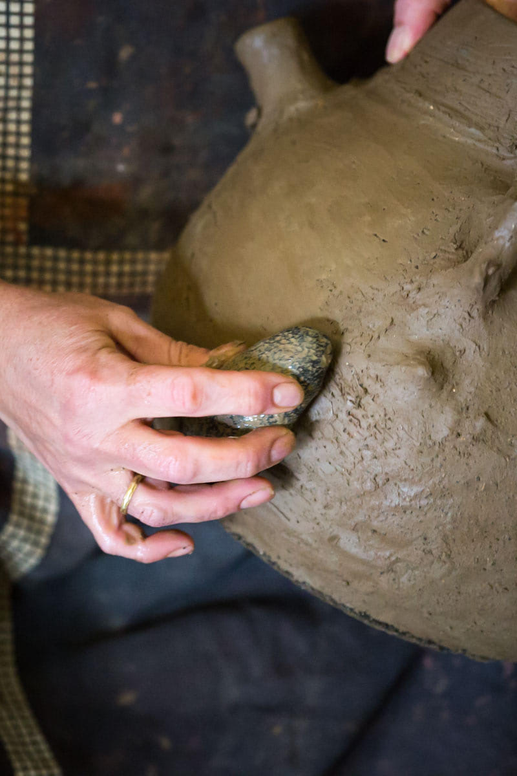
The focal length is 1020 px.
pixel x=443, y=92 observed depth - 47.3 centimetres
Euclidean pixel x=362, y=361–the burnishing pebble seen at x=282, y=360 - 3.5 centimetres
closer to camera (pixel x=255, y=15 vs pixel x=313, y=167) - pixel x=313, y=167
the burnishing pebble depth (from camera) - 43.4 centimetres
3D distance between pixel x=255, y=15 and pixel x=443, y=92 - 21.8 centimetres
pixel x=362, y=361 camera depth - 43.8 centimetres
